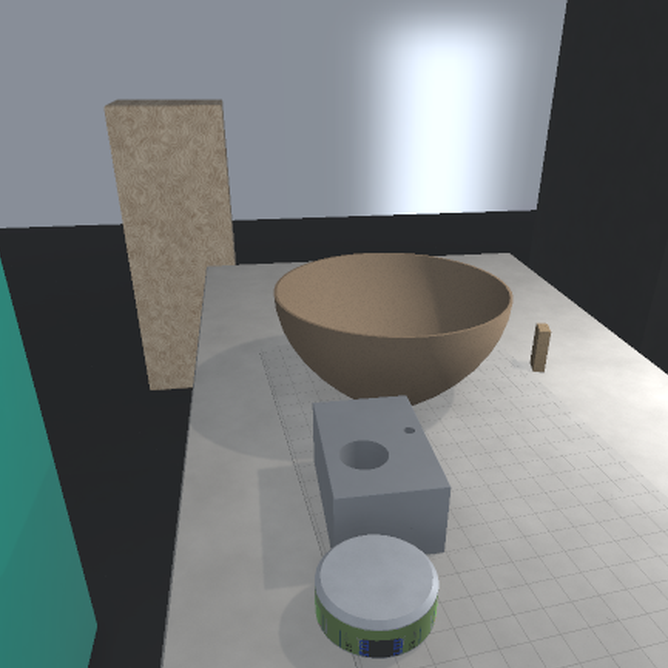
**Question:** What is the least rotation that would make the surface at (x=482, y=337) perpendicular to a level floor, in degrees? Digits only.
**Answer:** 8

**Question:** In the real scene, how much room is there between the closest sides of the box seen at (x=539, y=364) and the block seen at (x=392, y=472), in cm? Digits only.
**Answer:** 24.6

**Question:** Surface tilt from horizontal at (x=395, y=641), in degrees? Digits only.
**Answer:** 90

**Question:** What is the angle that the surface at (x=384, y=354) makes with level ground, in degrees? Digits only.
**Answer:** 80

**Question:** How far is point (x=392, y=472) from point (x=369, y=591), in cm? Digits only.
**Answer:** 9.5

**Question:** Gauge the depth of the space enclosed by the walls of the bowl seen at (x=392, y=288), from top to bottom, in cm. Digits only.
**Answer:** 11.4

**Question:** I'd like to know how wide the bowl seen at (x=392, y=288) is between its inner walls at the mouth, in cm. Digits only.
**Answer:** 24.9

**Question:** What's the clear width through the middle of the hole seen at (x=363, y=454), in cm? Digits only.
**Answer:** 4.0

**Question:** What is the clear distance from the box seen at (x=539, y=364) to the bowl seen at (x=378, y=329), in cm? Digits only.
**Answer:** 7.3

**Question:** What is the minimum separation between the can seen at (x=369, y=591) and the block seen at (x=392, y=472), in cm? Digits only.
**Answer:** 0.4

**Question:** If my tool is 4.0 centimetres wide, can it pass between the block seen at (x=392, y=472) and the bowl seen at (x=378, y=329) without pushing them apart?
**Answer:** No

